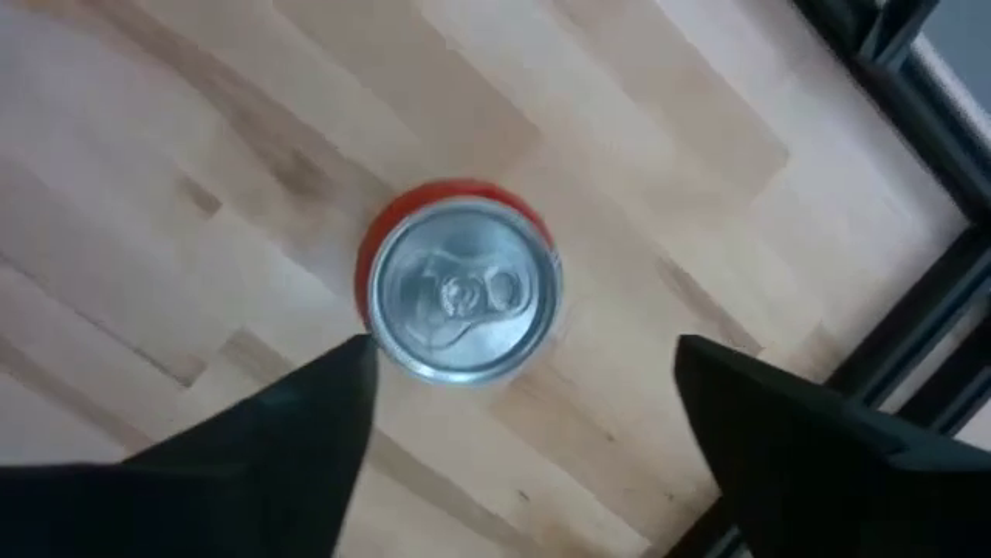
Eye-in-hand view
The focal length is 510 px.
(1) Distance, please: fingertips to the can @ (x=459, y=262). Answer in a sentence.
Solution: Distance from the claw tips to the can @ (x=459, y=262) is estimated at 1.7in.
